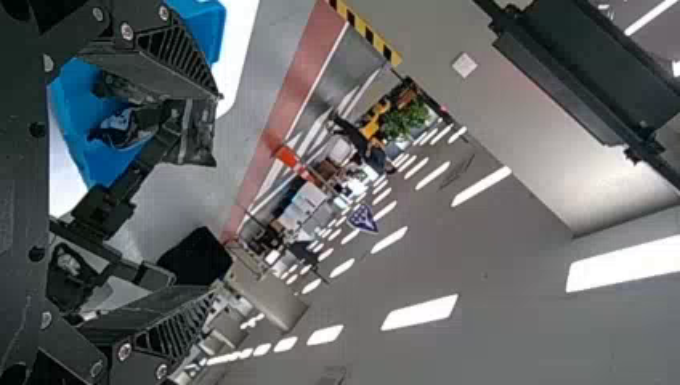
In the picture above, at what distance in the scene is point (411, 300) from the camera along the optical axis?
13.132ft

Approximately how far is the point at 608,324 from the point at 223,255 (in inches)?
159.84

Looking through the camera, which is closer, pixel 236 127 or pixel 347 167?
pixel 236 127

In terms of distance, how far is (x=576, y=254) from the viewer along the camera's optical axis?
2.473m

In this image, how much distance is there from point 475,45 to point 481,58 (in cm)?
9.2

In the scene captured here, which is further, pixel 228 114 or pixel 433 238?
pixel 433 238

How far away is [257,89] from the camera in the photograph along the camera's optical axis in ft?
9.925

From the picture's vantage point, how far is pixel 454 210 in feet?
16.545

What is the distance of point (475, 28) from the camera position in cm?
214.8

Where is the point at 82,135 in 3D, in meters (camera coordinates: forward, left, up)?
(0.528, 0.396, 0.086)

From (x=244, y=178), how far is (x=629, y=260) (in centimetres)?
433.1

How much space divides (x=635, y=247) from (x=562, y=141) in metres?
0.768

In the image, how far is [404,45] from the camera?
97.41 inches

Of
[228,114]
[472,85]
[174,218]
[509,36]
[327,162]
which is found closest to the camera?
[509,36]

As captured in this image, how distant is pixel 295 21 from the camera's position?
8.661 ft

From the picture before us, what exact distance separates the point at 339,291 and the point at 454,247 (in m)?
3.014

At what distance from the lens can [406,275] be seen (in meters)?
4.659

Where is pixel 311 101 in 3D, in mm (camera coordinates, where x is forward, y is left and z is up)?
(4815, 395, 1241)

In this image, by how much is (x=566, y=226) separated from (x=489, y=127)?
112.4cm

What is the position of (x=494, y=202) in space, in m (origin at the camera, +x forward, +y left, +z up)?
(4.245, -1.892, -0.144)

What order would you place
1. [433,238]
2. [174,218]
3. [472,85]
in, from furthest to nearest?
1. [433,238]
2. [174,218]
3. [472,85]

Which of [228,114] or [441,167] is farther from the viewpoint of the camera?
[441,167]

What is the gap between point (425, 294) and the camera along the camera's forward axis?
3.862 meters
